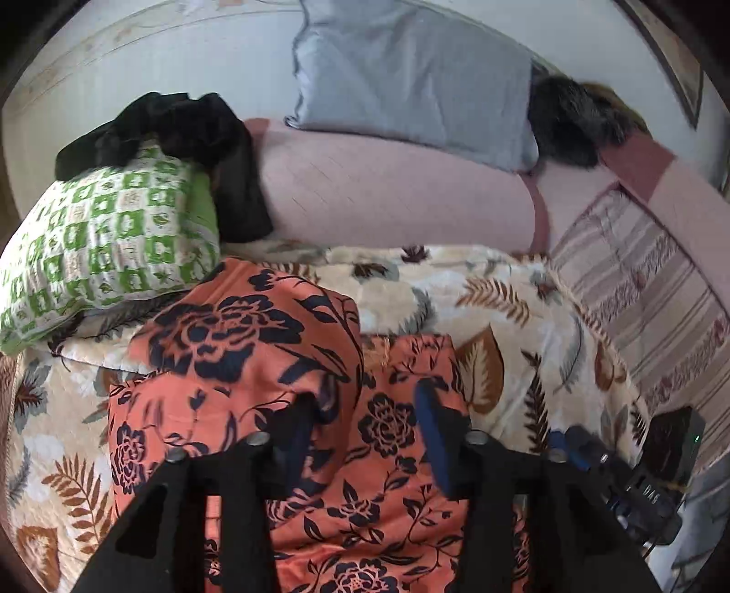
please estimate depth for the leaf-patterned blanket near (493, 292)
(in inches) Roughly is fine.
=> It's roughly 21 in from the lens.
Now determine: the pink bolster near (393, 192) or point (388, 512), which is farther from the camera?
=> The pink bolster near (393, 192) is farther.
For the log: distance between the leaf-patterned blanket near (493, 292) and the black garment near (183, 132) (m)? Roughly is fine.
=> Around 0.66 m, point to point.
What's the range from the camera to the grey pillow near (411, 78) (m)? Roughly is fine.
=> Depth: 0.42 m.
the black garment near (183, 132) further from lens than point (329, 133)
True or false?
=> false
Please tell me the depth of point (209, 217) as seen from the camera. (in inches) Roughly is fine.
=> Its depth is about 15 in.
